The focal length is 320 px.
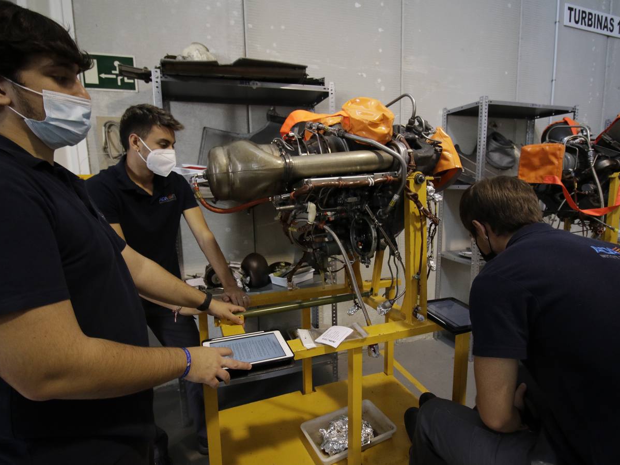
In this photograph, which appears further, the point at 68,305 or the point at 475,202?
the point at 475,202

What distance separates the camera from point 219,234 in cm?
227

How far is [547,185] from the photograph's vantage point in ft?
7.27

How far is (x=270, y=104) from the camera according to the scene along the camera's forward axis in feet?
7.30

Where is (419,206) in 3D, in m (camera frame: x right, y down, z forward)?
(0.42, -0.10, 1.26)

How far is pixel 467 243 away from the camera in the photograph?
299 cm

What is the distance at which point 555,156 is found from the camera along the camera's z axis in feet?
6.71

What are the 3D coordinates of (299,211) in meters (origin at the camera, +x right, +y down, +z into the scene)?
(-0.04, -0.08, 1.23)

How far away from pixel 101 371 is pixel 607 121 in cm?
440

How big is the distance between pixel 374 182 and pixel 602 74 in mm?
3476

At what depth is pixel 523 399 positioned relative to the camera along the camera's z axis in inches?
49.5

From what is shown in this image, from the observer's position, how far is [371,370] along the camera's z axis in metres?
2.44

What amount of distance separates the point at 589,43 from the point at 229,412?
13.9ft

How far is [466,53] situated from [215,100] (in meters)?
2.09

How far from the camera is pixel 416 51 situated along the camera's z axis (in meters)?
2.56

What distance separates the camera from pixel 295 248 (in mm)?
2453

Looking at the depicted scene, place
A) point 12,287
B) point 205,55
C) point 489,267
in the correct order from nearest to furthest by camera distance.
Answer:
1. point 12,287
2. point 489,267
3. point 205,55

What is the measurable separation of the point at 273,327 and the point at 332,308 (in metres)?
0.48

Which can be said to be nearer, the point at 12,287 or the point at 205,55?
the point at 12,287

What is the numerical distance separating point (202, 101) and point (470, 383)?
2.66 metres

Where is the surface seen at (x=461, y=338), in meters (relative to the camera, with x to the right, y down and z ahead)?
(0.60, 0.42, 1.31)

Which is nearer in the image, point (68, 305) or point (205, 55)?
point (68, 305)

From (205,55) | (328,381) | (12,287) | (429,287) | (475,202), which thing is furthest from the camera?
(429,287)
